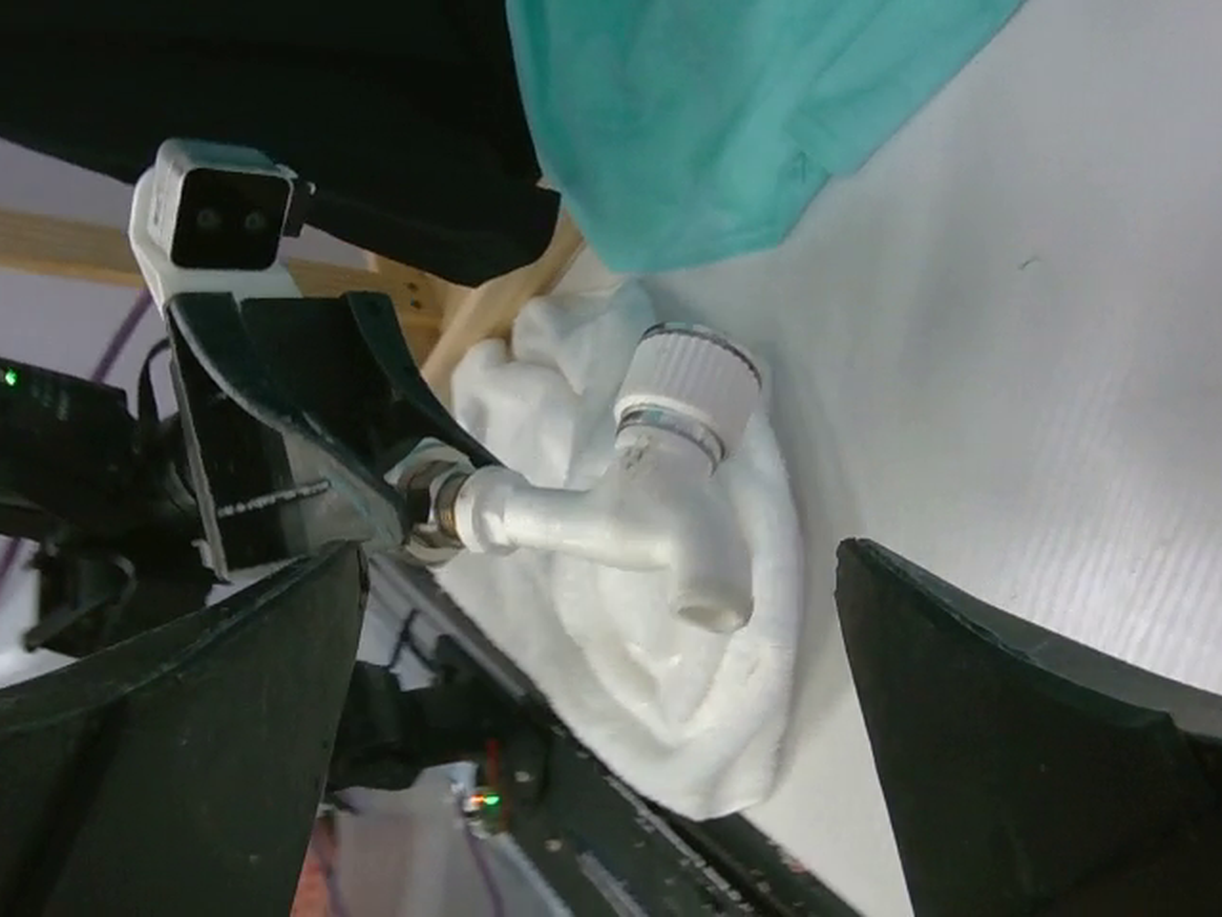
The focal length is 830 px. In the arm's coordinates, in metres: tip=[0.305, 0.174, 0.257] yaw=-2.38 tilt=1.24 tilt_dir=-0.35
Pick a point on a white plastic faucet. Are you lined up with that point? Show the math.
White plastic faucet: at (652, 520)
Going straight down, the gripper lands at: (1135, 560)
Gap right in the image ≈ -0.032 m
Gap up in the image ≈ 0.008 m
Image right, in the arm's axes = (cos(yaw), sin(yaw)) = (cos(-2.38), sin(-2.38)) = (-0.724, -0.690)
Image up, in the arm's axes = (-sin(yaw), cos(yaw)) = (0.690, -0.724)
Move = gap right × image right + gap up × image up = -0.032 × (-0.724, -0.690) + 0.008 × (0.690, -0.724) = (0.029, 0.016) m
Goal = tip + move = (0.305, 0.174) + (0.029, 0.016) = (0.334, 0.190) m
Distance to move = √(0.029² + 0.016²) = 0.033 m
Lined up (within 0.02 m)? 0.033 ≥ 0.02, so no
